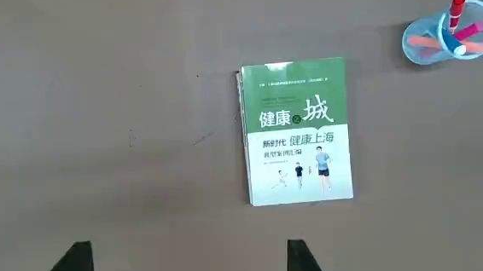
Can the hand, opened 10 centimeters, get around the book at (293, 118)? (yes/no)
no
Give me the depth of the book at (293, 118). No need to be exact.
It's about 56 centimeters away.
